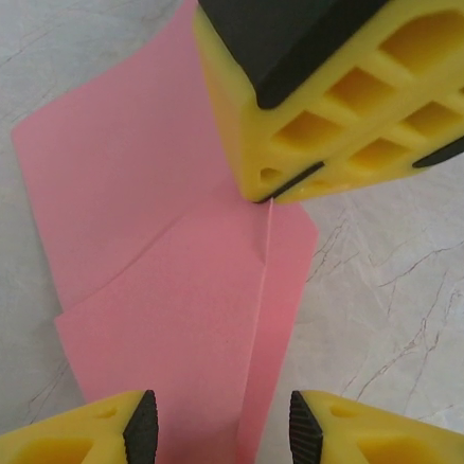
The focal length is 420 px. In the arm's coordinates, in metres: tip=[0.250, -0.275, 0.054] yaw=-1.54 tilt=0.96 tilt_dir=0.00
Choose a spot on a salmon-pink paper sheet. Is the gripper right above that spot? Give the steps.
Salmon-pink paper sheet: pixel (152, 313)
Where the gripper would land: (219, 429)
Gap right in the picture ≈ -0.022 m
Gap up in the picture ≈ 0.036 m
Picture right, in the arm's axes = (cos(yaw), sin(yaw)) = (cos(-1.54), sin(-1.54)) = (0.031, -1.000)
Picture up, in the arm's axes = (-sin(yaw), cos(yaw)) = (1.000, 0.031)
Move = gap right · picture right + gap up · picture up = -0.022 · (0.031, -1.000) + 0.036 · (1.000, 0.031) = (0.035, 0.023) m
Target = tip + move = (0.250, -0.275) + (0.035, 0.023) = (0.285, -0.252) m
Distance to move = √(0.035² + 0.023²) = 0.042 m
Lined up (within 0.02 m)? 0.042 ≥ 0.02, so no
